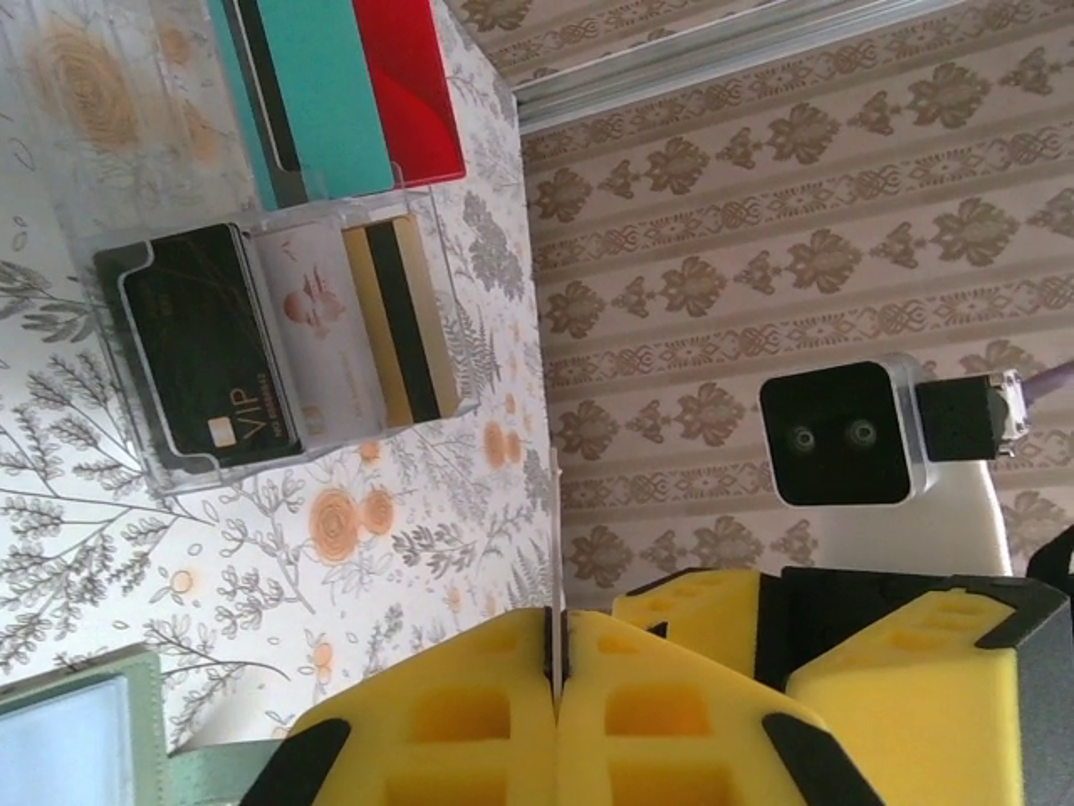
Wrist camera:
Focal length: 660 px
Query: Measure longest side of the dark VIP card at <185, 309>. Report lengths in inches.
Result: The maximum extent of the dark VIP card at <185, 309> is roughly 3.4 inches.
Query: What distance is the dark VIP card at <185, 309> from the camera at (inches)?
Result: The range from the camera to the dark VIP card at <185, 309> is 9.5 inches.
